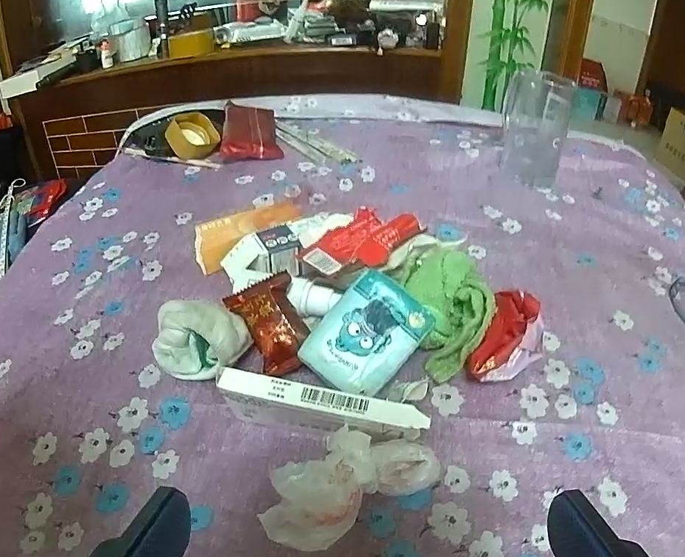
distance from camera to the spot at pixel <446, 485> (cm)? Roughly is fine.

around 24 cm

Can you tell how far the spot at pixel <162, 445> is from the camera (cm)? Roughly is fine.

around 26 cm

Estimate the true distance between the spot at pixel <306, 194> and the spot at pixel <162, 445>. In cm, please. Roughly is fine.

around 32 cm

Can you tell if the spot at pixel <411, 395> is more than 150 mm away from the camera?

yes

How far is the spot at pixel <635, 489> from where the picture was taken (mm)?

around 229 mm

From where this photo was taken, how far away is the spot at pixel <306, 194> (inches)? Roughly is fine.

around 20 in

